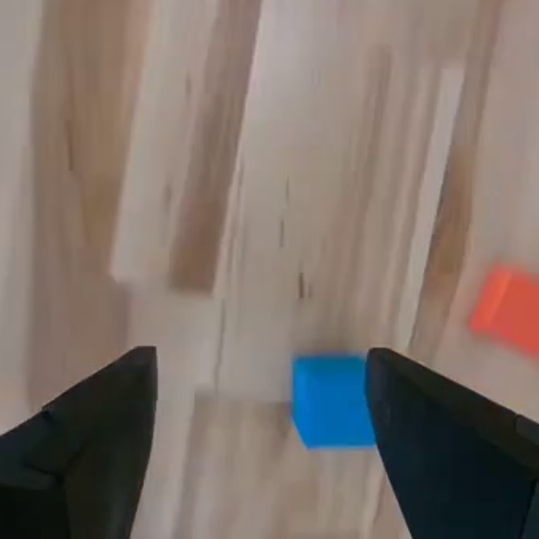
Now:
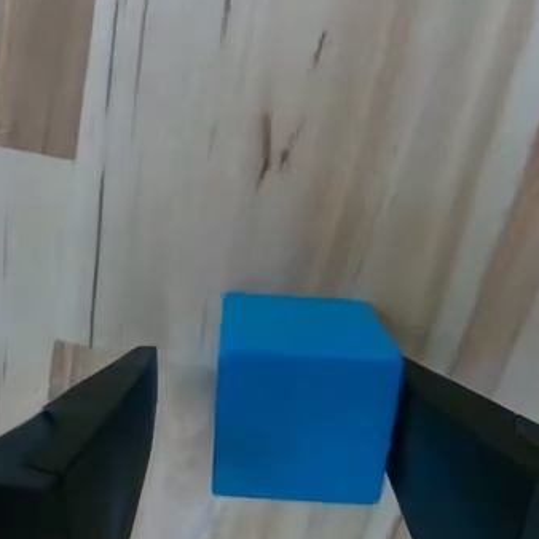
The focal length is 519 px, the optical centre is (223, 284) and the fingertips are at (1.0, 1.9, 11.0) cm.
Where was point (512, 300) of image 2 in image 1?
[427, 353]
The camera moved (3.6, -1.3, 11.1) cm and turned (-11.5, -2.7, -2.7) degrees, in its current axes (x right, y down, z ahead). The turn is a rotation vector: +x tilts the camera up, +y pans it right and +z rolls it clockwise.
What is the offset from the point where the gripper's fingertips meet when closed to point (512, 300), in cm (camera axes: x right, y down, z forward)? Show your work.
Same point in image 1: (427, 353)
Lens distortion: small
Without the rotation = (427, 353) rotated by (11.5, 2.7, 2.7) degrees = (453, 259)
Parallax in x = 453 - 512 = -59 px
Pixels from centre = 453 - 223 = 230 px
Depth = (focal length · move right - pixels from centre · move ahead) / parallax = (519 · 3.6 - 230 · 11.1) / (-59) = (1868.4 - 2553) / (-59) = -684.6 / (-59) = 11.6 cm
Right of the camera = (x - centre x) · depth / focal length = (512 - 223) · 11.6 / 519 = 6.5 cm
Down from the camera = (y - centre y) · depth / focal length = (300 - 284) · 11.6 / 519 = 0.4 cm
From the fingertips = (right, down, depth) - fingertips = (6.5, 0.4, 11.6) - (1.0, 1.9, 11.0) = (5.5, -1.5, 0.6) cm
Would the fingertips close on that exact spot? no
